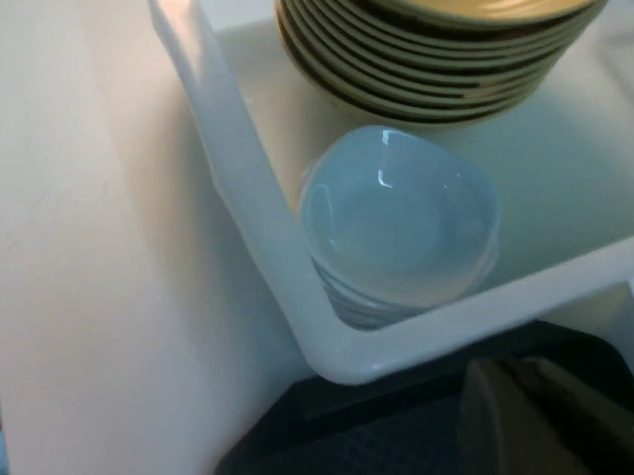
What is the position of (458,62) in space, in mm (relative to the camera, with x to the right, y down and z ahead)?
(84, -105, 365)

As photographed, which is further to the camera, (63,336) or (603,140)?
(603,140)

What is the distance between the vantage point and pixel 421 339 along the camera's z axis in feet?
0.96

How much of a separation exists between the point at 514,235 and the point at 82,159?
0.35 metres

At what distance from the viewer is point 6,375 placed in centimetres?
40.4

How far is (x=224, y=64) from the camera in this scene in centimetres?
36.7

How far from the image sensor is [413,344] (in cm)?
29.2

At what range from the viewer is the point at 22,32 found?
54.8cm

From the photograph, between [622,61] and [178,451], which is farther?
[622,61]

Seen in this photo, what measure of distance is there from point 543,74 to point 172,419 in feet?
1.11

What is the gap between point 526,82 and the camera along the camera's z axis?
0.40m

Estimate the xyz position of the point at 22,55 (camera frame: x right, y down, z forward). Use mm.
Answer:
(-266, -165, 536)

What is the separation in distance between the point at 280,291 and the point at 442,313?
0.264 ft

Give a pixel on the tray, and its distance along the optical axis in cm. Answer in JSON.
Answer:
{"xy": [317, 429], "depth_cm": 39.2}

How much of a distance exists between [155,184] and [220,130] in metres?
0.17

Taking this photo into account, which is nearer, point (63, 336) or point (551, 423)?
point (551, 423)

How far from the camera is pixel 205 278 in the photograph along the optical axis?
0.45m

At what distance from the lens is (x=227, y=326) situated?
437 mm
